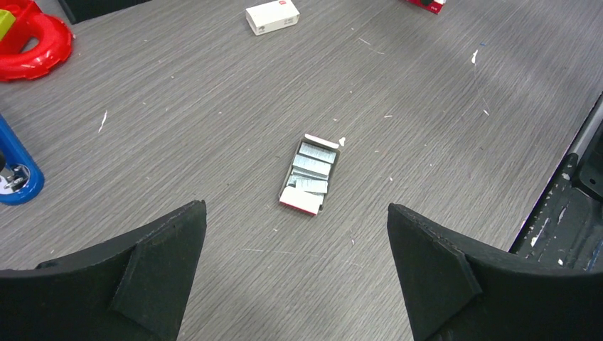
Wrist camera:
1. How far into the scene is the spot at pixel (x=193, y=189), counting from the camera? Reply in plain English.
About 28.4 cm.
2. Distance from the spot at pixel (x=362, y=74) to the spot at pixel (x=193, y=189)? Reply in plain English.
23.1 cm or so.
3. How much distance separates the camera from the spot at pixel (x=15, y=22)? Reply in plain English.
That's 31.0 cm.
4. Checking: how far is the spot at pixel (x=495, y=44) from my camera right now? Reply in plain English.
Depth: 41.6 cm.
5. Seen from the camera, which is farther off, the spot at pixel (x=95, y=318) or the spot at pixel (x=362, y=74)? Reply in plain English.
The spot at pixel (x=362, y=74) is the more distant one.
